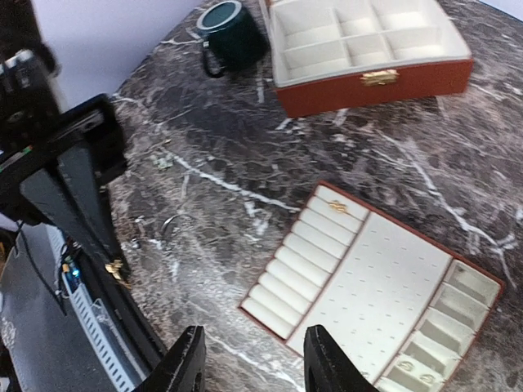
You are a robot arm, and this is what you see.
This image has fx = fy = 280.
- Suppose the photo fades out column by column, beginning on the right. Is the box seen at (346,53) gone before the middle of the picture? Format: JSON
- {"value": "yes"}
- Which way should the wrist camera pan, left or right, to bring the box seen at (346,53) to the middle of the image? Format: JSON
- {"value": "right"}
